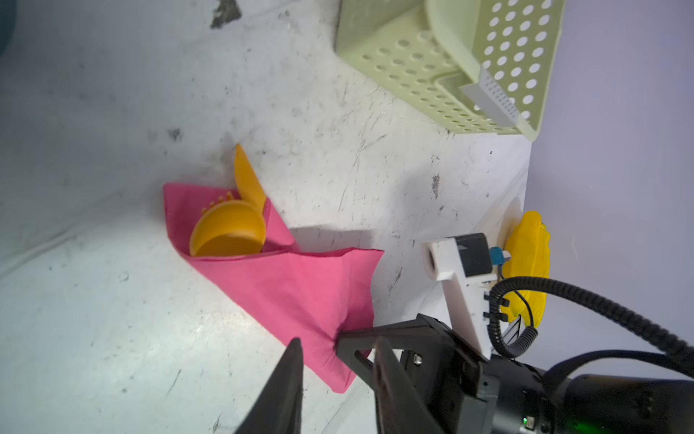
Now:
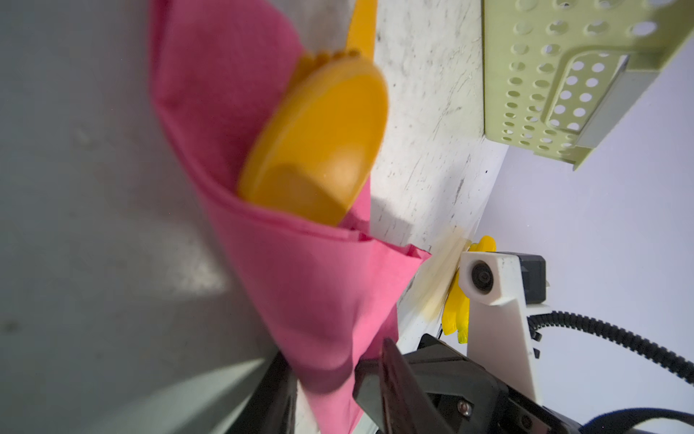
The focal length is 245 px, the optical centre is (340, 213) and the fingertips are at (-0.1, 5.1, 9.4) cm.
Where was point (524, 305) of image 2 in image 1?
[463, 276]
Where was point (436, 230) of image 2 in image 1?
[416, 226]
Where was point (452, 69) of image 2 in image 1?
[351, 123]
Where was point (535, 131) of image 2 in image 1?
[477, 121]
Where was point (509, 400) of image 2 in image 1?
[456, 351]
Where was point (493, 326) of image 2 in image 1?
[449, 296]
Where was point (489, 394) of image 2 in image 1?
[434, 347]
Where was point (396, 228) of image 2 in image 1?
[344, 237]
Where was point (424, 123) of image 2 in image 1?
[337, 166]
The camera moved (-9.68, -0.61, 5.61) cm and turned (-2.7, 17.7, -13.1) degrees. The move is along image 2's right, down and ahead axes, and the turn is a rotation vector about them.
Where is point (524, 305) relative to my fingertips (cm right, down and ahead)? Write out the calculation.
Match in image 1: (463, 276)
Lens distortion: small
Corrected for the turn = (463, 276) rotated by (2.7, -17.7, 13.1) degrees = (364, 274)
Disparity in x = 364 - 524 = -160 px
Pixels from centre = 364 - 340 = 24 px
Depth = (focal length × move right - pixels from centre × move ahead) / disparity = (245 × (-9.68) - 24 × 5.61) / (-160) = (-2371.6 - 134.64) / (-160) = -2506.24 / (-160) = 15.7 cm
Right of the camera ≈ 11.9 cm
Down from the camera ≈ 5.5 cm
Offset = (right, down, depth) - fingertips = (11.9, 5.5, 15.7) - (-0.1, 5.1, 9.4) = (12.0, 0.4, 6.3) cm
Would closing now pinch that exact spot? no
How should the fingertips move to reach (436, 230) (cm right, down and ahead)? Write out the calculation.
Match in image 1: (416, 226)
Lens distortion: small
Corrected for the turn = (416, 226) rotated by (2.7, -17.7, 13.1) degrees = (335, 222)
Disparity in x = 335 - 436 = -101 px
Pixels from centre = 335 - 340 = -5 px
Depth = (focal length × move right - pixels from centre × move ahead) / disparity = (245 × (-9.68) - (-5) × 5.61) / (-101) = (-2371.6 - (-28.05)) / (-101) = -2343.55 / (-101) = 23.2 cm
Right of the camera = (x - centre x) × depth / focal length = (436 - 340) × 23.2 / 245 = 9.1 cm
Down from the camera = (y - centre y) × depth / focal length = (230 - 213) × 23.2 / 245 = 1.6 cm
Offset = (right, down, depth) - fingertips = (9.1, 1.6, 23.2) - (-0.1, 5.1, 9.4) = (9.2, -3.5, 13.8) cm
Would closing now pinch that exact spot? no
